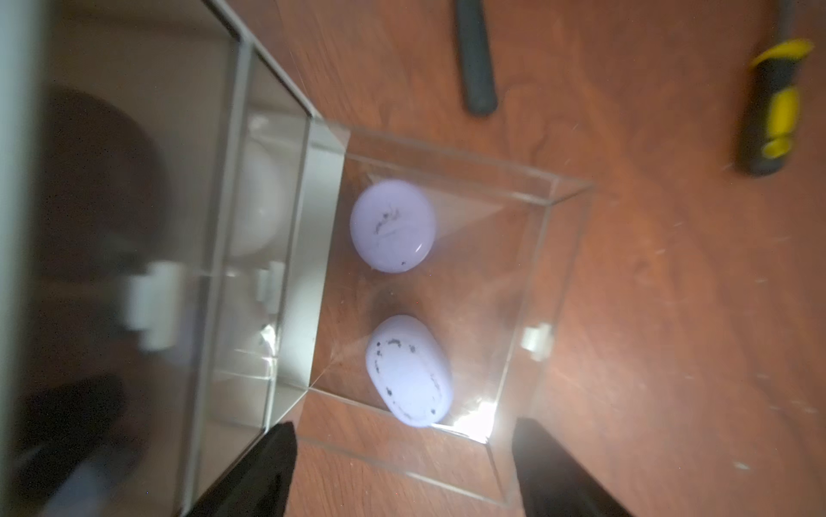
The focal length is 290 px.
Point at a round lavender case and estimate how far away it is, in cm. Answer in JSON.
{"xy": [394, 216], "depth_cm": 15.9}
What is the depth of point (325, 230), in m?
0.190
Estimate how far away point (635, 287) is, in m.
0.170
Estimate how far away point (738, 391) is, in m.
0.166
